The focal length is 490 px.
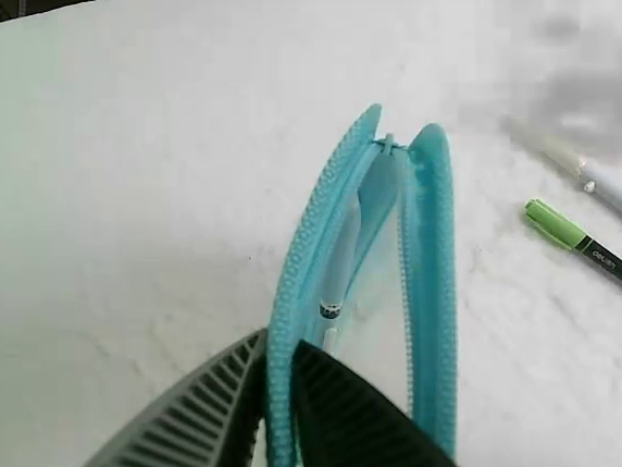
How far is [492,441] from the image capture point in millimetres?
289

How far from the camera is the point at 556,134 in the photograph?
1.205ft

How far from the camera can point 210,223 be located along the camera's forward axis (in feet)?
1.166

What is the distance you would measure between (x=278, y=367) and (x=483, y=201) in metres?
0.271

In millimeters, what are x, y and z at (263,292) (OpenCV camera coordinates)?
(-32, 40, 333)

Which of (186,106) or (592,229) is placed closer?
(592,229)

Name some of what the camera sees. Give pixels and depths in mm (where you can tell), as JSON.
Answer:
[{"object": "teal pouch", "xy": [432, 260]}, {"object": "green pen", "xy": [580, 243], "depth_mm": 327}, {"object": "table", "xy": [116, 194], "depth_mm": 370}, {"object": "white pen", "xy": [610, 194], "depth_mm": 345}]

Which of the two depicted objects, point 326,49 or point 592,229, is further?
point 326,49

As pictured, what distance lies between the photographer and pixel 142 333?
326mm

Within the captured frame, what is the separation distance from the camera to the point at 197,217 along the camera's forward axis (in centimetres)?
35.8

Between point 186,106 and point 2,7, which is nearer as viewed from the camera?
point 186,106

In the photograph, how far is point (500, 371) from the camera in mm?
304

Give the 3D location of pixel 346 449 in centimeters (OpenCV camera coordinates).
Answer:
(0.6, 3.9, 9.0)

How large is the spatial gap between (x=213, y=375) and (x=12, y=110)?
0.397 meters

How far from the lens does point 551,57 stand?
0.395 m

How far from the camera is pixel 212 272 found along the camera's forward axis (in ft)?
1.117

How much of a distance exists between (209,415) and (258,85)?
345mm

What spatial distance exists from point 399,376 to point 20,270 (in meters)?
0.275
